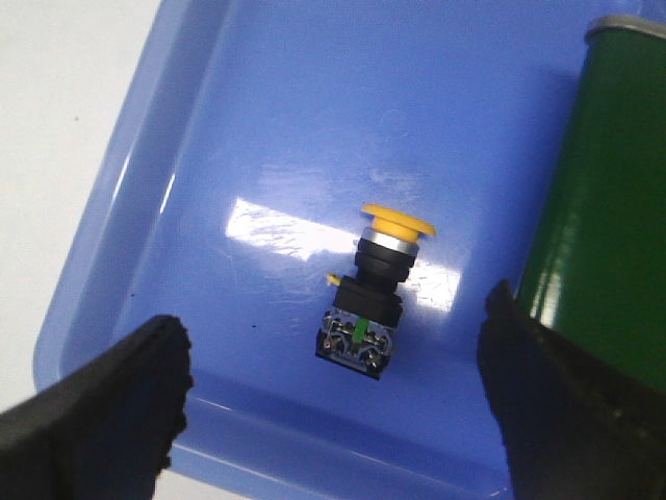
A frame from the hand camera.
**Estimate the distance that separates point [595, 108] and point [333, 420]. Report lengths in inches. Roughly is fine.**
About 8 in

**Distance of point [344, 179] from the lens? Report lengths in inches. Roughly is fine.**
About 11 in

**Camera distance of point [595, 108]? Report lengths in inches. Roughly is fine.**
About 9 in

